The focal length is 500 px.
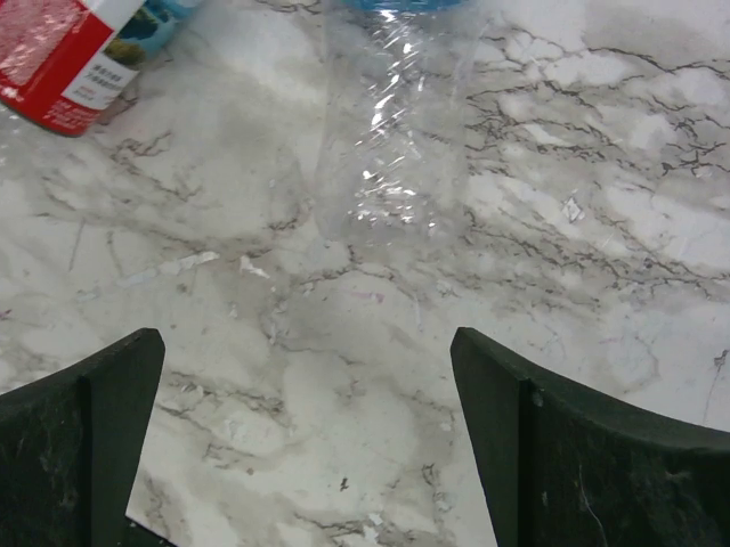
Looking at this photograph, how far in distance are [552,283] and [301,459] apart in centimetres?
16.1

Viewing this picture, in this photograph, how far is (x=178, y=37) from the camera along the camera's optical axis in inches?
9.31

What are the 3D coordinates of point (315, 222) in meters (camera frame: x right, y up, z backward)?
(-0.025, 0.025, -0.247)

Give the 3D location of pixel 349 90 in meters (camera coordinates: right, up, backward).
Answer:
(-0.008, 0.087, -0.235)

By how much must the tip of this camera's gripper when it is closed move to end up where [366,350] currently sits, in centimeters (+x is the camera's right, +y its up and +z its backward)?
(1.9, -2.0, -10.8)

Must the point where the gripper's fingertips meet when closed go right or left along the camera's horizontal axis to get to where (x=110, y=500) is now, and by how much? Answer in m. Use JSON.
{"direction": "left", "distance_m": 0.040}

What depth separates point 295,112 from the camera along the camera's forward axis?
23.9 centimetres

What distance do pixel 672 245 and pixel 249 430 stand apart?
0.755 ft

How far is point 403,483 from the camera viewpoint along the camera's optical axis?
26.8cm

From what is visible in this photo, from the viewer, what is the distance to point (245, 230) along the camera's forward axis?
9.85 inches

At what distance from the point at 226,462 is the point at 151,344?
162 millimetres

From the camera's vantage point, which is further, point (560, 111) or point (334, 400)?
point (334, 400)

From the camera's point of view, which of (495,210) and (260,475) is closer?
(495,210)

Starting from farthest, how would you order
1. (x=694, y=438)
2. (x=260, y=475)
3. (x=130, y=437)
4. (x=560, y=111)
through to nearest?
(x=260, y=475) > (x=560, y=111) > (x=130, y=437) > (x=694, y=438)

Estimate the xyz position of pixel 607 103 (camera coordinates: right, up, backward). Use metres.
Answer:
(0.107, 0.076, -0.228)

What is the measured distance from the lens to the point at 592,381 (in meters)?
0.25

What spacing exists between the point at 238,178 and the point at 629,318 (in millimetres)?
201

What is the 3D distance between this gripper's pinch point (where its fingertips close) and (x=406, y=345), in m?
0.12

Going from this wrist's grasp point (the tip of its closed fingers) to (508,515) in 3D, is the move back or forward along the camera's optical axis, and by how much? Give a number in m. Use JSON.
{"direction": "back", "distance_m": 0.038}

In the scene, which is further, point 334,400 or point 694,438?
point 334,400

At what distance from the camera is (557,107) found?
23.0 centimetres

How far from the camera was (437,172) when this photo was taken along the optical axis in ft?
0.78

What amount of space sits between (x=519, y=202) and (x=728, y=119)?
0.303 feet

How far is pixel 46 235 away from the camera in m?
0.26

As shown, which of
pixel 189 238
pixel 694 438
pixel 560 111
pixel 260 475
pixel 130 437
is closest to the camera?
pixel 694 438

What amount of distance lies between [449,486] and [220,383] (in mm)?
135

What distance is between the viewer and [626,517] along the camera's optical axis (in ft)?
0.23
